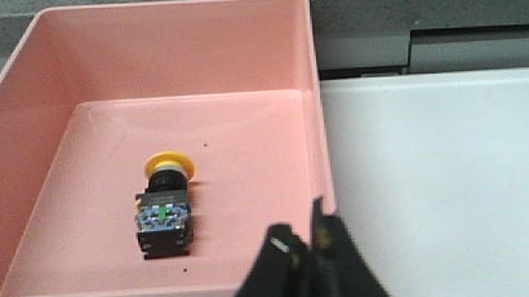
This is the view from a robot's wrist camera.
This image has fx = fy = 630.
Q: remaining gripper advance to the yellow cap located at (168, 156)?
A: Along the gripper's pointing direction, the yellow cap located at (168, 156) lies ahead of the fingertips by 13.7 in.
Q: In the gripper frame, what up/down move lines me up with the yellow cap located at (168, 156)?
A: In the gripper's frame, the vertical correction needed to align with the yellow cap located at (168, 156) is 5.8 in down.
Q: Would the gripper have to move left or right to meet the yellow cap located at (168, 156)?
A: Horizontally, the yellow cap located at (168, 156) is offset from the gripper to the left.
